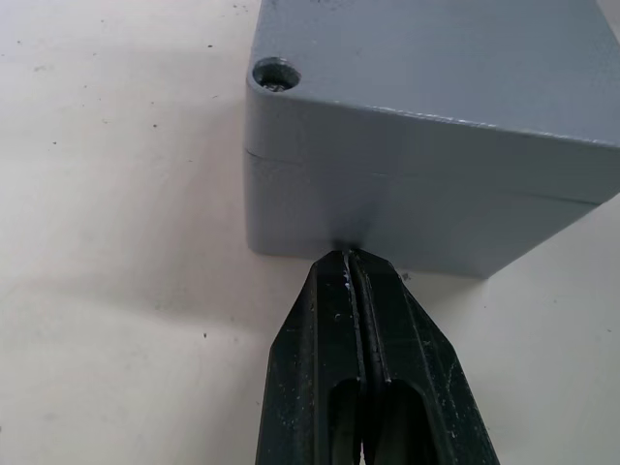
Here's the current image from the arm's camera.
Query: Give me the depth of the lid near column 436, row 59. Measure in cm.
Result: Maybe 7 cm.
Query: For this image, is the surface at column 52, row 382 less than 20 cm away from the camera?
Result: yes
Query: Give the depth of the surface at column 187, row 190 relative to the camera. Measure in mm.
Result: I'd say 108 mm.
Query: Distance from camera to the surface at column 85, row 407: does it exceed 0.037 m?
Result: yes
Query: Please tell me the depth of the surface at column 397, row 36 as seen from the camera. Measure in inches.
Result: The surface at column 397, row 36 sits about 3 in away.
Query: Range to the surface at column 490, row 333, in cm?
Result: That's 10 cm.
